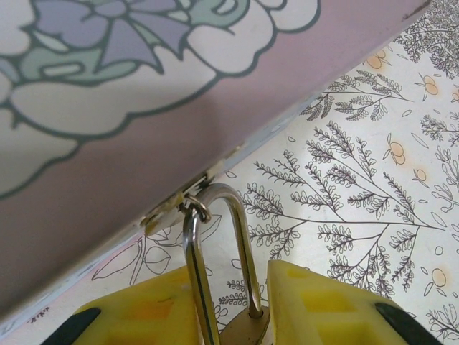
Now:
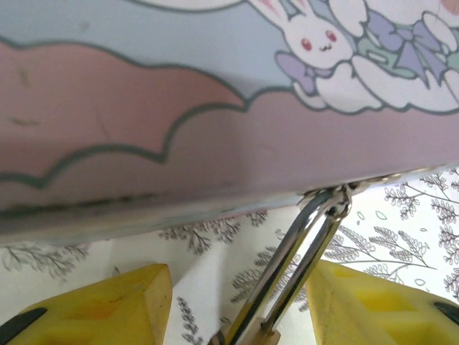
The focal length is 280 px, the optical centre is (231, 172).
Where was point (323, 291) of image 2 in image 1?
on the gripper
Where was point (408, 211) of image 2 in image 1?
[282, 249]
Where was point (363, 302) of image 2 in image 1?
on the gripper
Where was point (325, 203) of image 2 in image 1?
moved
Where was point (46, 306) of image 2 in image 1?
on the gripper
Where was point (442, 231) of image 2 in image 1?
[333, 265]
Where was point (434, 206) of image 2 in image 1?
[322, 234]
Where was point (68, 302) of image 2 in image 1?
on the gripper
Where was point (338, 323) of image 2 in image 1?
on the gripper
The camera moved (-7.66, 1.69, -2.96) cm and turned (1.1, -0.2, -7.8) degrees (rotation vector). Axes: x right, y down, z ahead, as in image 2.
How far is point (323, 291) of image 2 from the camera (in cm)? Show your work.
In image 1: it moves with the camera, so can't triangulate
Depth: about 7.5 cm
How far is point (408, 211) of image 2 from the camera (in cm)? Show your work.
In image 1: (282, 249)
Lens distortion: small
Without the rotation = (282, 249) rotated by (-1.1, 0.2, 7.8) degrees = (272, 261)
Shift in x = 272 - 408 = -136 px
Pixels from centre = 272 - 231 = 41 px
Depth = (focal length * move right - pixels from centre * move ahead) / shift = (280 * (-7.66) - 41 * (-2.96)) / (-136) = (-2144.8 - (-121.36)) / (-136) = -2023.44 / (-136) = 14.9 cm
